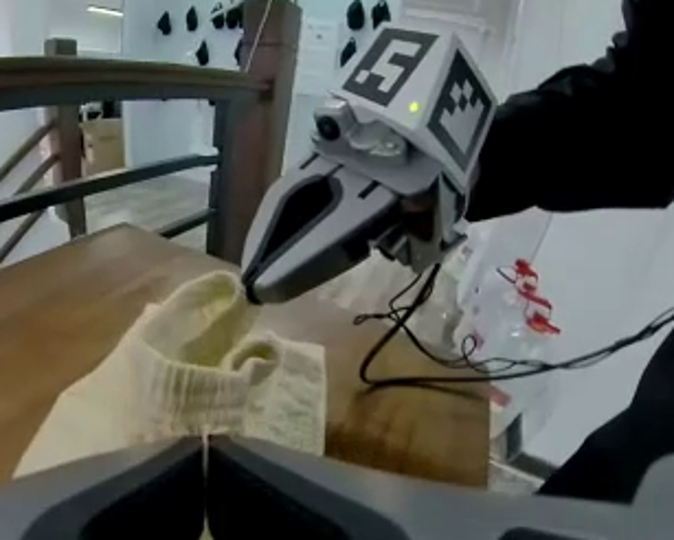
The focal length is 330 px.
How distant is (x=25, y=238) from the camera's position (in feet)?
4.592

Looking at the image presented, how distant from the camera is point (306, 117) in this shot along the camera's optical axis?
283.4 cm

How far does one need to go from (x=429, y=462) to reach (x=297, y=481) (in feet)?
0.752

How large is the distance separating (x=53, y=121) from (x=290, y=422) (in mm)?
2060

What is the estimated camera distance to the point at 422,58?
183mm

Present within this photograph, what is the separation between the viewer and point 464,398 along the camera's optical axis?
0.340 meters

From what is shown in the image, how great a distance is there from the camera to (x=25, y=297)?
0.887 ft

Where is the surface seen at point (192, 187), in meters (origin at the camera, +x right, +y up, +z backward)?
(-1.412, 0.866, -3.101)

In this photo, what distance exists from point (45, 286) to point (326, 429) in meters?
0.366

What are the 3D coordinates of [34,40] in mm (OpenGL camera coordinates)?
(-2171, 1950, -1589)

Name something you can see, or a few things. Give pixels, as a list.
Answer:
- ribbed waistband [205, 339]

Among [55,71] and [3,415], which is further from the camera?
[55,71]

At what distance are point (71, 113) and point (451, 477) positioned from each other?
2150 millimetres

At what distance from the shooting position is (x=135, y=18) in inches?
97.77

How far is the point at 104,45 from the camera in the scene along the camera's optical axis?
7.751 ft

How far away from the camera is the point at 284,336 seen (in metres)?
0.351

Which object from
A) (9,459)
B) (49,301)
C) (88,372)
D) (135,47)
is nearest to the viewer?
(9,459)

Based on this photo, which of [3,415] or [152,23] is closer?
[3,415]
